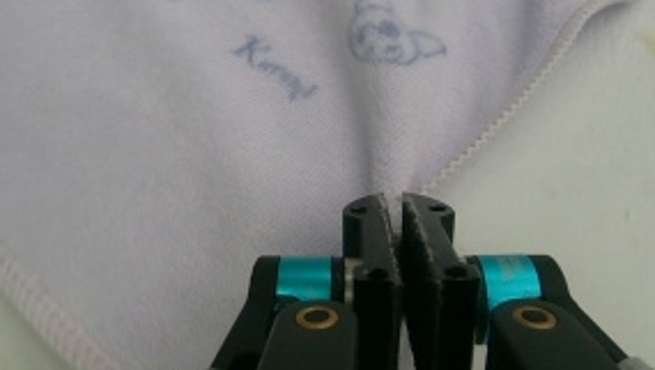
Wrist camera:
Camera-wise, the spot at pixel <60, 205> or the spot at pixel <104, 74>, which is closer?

the spot at pixel <60, 205>

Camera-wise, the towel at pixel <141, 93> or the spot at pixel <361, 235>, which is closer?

the spot at pixel <361, 235>

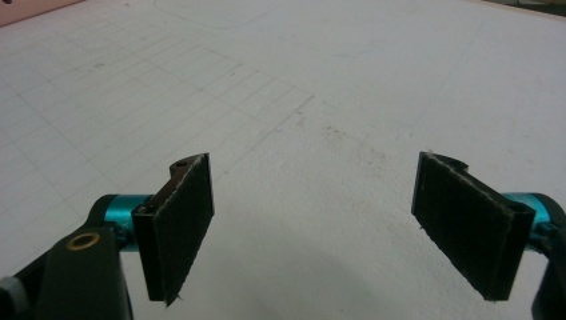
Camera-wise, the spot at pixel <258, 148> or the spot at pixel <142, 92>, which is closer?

the spot at pixel <258, 148>

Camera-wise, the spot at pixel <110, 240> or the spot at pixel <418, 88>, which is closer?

the spot at pixel <110, 240>

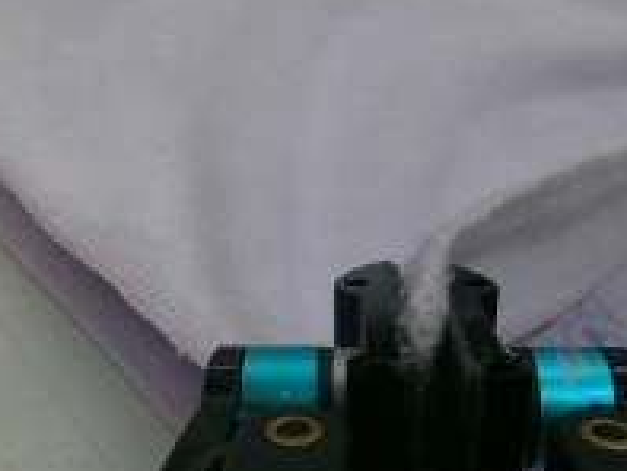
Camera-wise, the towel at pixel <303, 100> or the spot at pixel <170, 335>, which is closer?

the spot at pixel <170, 335>

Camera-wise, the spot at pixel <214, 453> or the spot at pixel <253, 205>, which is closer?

the spot at pixel <214, 453>

